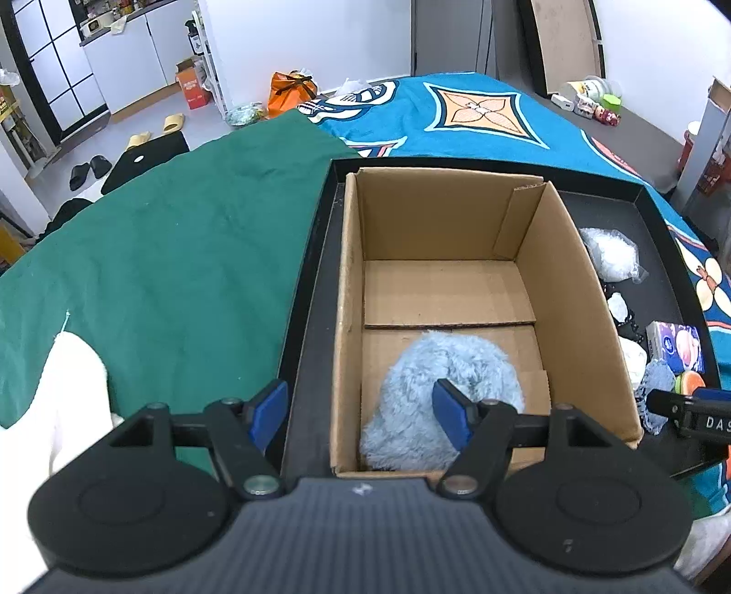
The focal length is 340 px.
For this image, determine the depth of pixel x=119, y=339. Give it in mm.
around 289 mm
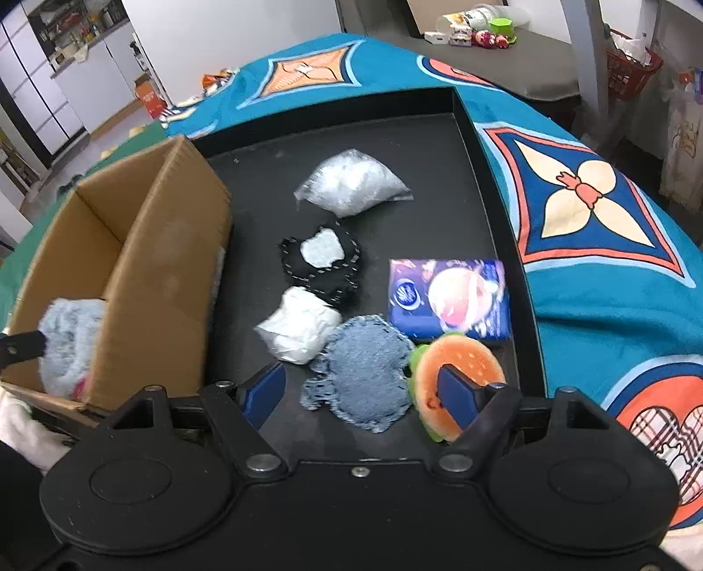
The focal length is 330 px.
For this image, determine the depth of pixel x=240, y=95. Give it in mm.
around 437 mm
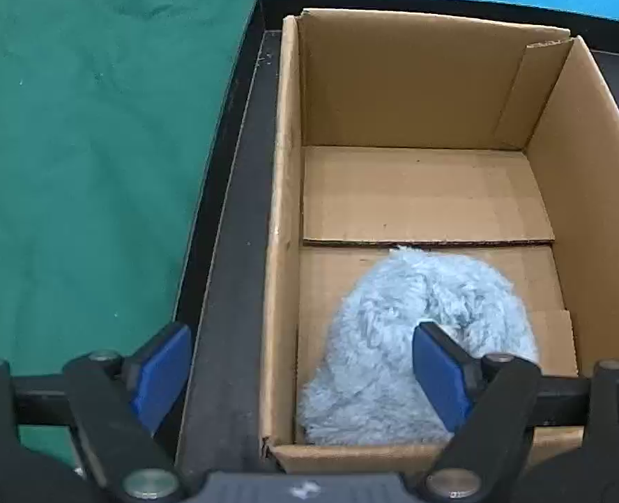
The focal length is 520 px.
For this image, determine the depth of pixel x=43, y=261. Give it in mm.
around 284 mm
